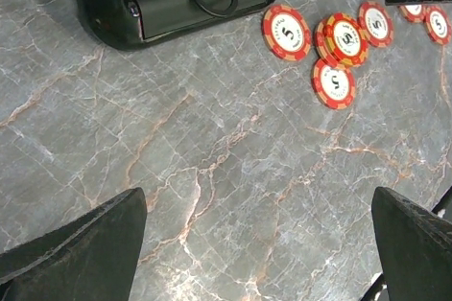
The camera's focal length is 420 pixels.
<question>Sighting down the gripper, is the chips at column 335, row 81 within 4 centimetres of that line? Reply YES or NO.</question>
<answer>NO</answer>
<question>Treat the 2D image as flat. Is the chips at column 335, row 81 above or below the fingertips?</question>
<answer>Above.</answer>
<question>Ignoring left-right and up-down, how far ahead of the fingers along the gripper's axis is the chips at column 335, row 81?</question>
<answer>14.4 centimetres.</answer>
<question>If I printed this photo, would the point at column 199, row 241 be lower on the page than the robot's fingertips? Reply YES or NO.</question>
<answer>YES.</answer>
